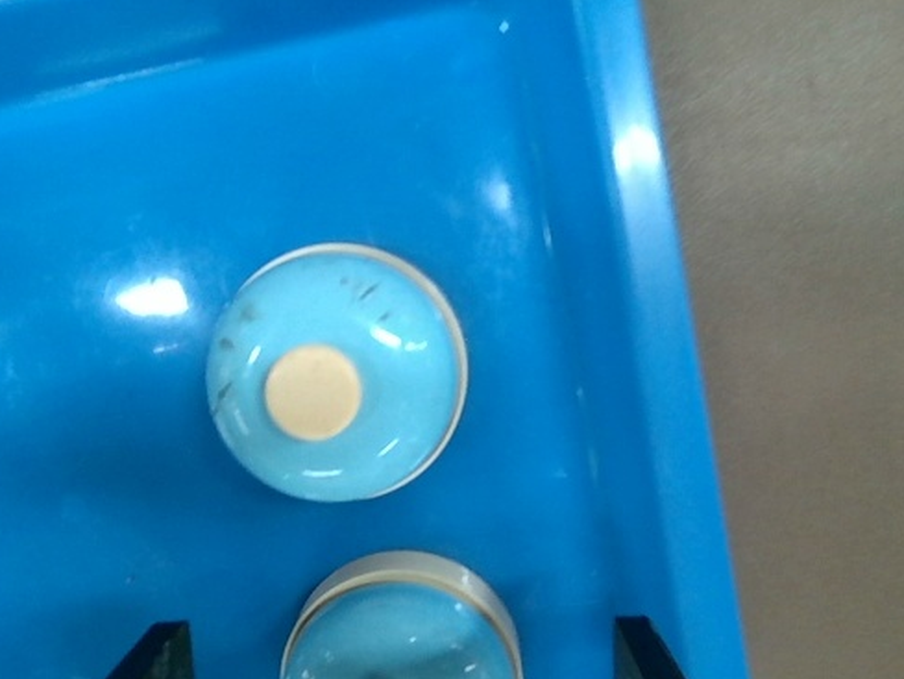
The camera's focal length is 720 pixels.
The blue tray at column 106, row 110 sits 0.18 m from the camera.
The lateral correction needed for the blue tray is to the left.
